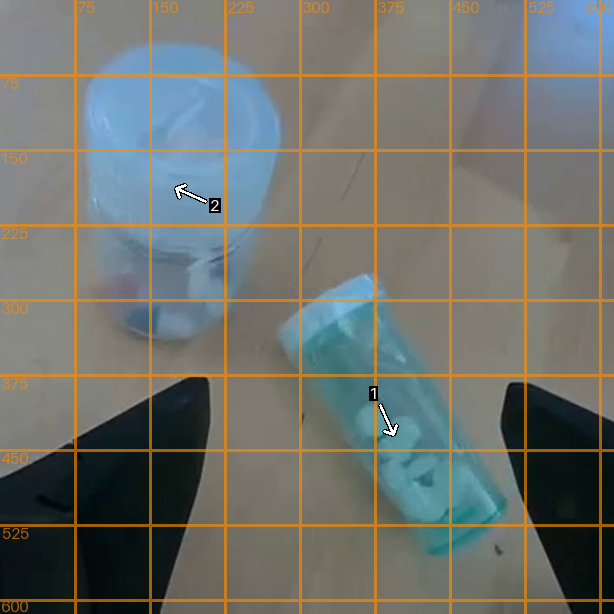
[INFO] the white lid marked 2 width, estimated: 31 mm
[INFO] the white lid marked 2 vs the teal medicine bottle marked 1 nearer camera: the white lid
